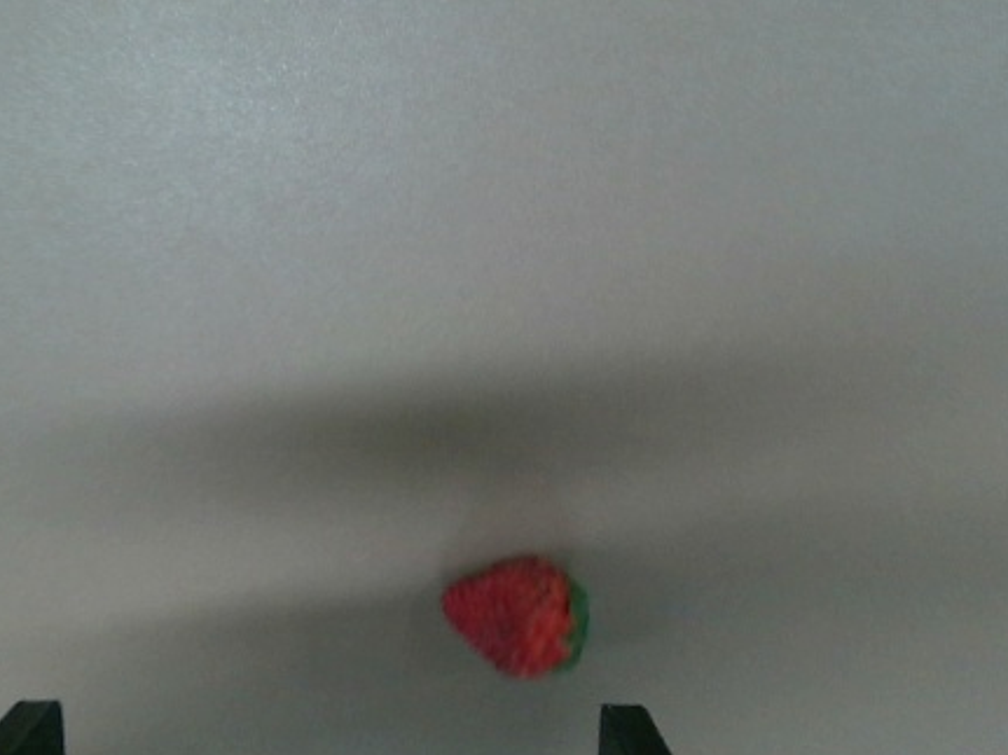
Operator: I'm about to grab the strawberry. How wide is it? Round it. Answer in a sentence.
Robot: From the image, the width of the strawberry is estimated at 3 centimetres.
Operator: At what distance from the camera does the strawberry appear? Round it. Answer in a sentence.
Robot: The distance between the lens and the strawberry is 23 centimetres.
